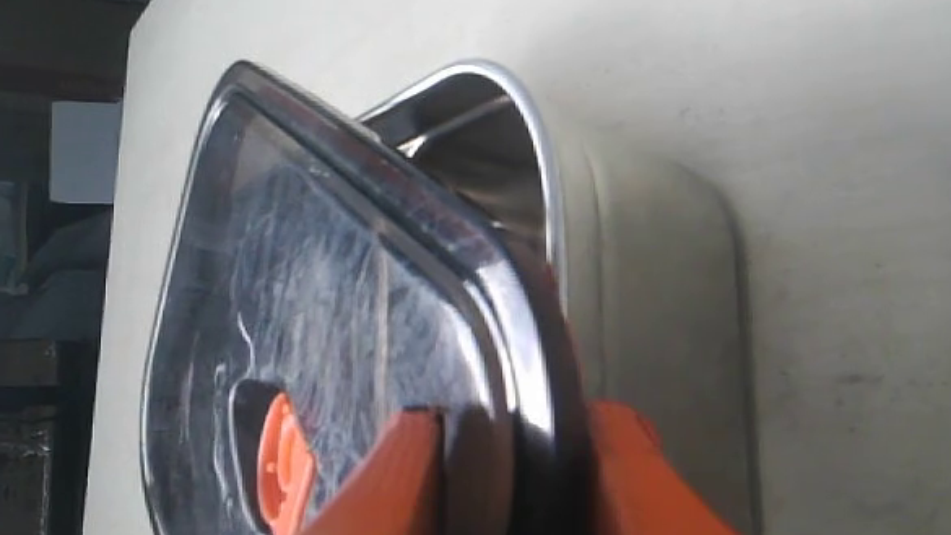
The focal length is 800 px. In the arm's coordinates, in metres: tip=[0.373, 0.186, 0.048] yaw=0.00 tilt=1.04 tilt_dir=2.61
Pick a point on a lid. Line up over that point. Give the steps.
Lid: pixel (342, 296)
Where the gripper would land: (800, 435)
Error right in the picture ≈ -0.046 m
Error up in the picture ≈ 0.026 m
Picture right, in the arm's axes = (cos(yaw), sin(yaw)) = (cos(0.00), sin(0.00)) = (1.000, 0.000)
Picture up, in the arm's axes = (-sin(yaw), cos(yaw)) = (0.000, 1.000)
Move = error right × picture right + error up × picture up = -0.046 × (1.000, 0.000) + 0.026 × (0.000, 1.000) = (-0.046, 0.026) m
Target = tip + move = (0.373, 0.186) + (-0.046, 0.026) = (0.327, 0.212) m
Length of the move = √((-0.046)² + 0.026²) = 0.053 m
Lined up before the move (within 0.02 m)? 0.053 ≥ 0.02, so no
